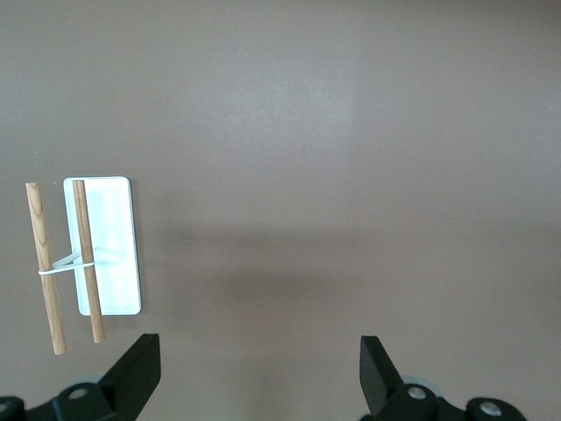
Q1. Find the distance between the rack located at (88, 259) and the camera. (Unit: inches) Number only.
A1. 19

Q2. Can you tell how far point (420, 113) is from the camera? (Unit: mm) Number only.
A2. 548

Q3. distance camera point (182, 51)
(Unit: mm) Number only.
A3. 527

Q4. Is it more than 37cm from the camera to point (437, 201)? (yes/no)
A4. yes

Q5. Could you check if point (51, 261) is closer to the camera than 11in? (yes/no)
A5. no

